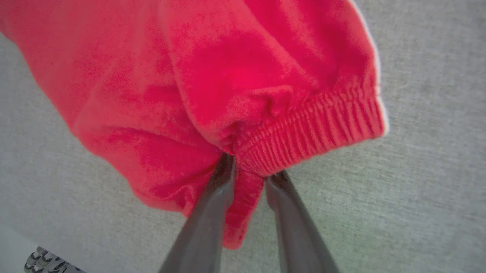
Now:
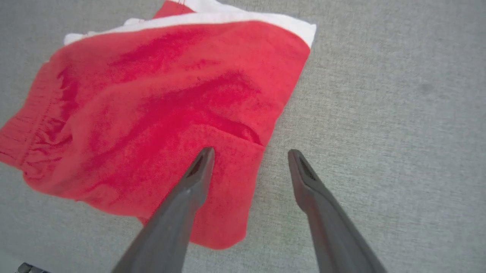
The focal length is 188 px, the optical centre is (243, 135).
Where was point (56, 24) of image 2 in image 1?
out of view
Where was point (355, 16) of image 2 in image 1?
out of view
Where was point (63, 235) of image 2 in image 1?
[73, 214]
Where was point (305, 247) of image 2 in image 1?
[423, 256]
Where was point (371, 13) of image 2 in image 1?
out of view
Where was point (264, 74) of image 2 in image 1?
out of view
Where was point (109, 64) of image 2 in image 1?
out of view
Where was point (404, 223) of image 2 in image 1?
out of view
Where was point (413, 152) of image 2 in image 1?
out of view
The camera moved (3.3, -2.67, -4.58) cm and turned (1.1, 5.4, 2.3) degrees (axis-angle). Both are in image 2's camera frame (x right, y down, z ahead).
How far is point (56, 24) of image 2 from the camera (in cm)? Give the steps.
Match in image 1: out of view, so can't triangulate
Estimated depth ≈ 16.8 cm
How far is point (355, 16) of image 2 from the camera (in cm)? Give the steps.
Match in image 1: out of view, so can't triangulate
Estimated depth ≈ 14.2 cm
